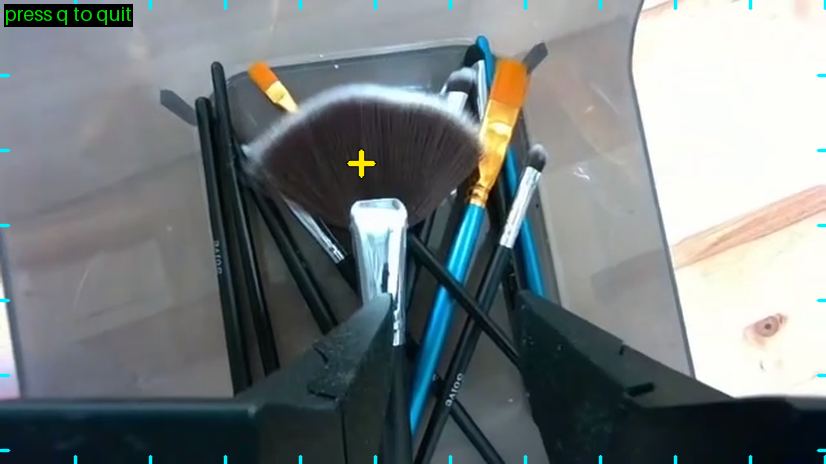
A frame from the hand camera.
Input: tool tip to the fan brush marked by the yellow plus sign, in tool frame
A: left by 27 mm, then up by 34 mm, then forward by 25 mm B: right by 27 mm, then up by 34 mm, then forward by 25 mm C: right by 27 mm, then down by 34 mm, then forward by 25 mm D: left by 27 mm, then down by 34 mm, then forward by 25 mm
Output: A: left by 27 mm, then up by 34 mm, then forward by 25 mm
